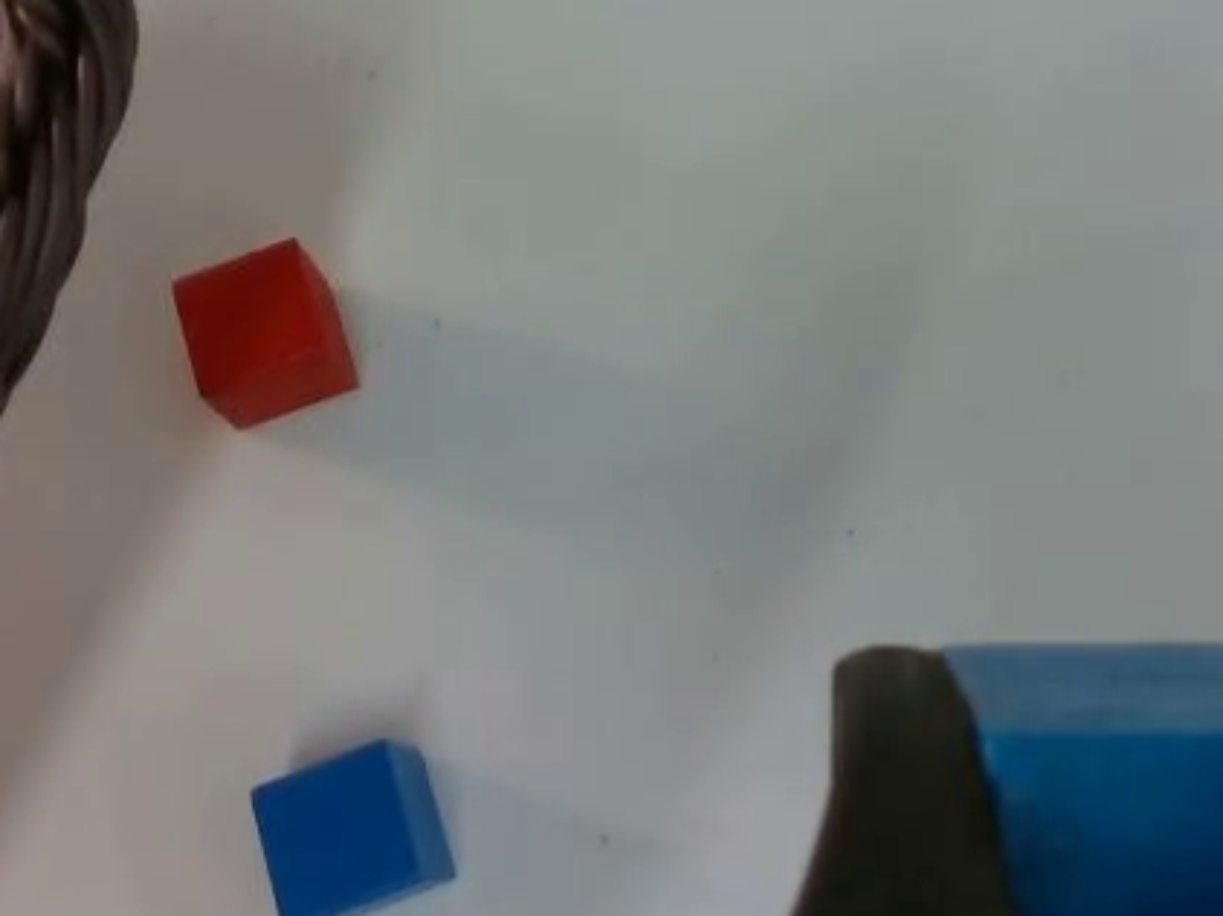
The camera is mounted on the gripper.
To slide the small blue block at (355, 839) to the horizontal centre of the photo, which way should it move, right or left?
1. left 2. right
Answer: 2
Which side of the frame should the arm head for if it wants to avoid the small red block at (265, 331): right or left?
1. left 2. right
Answer: 2
Is the small blue block at (355, 839) more or less of a hazard to an arm working on the right side of the view than to one on the left?
1. less 2. more
Answer: 1
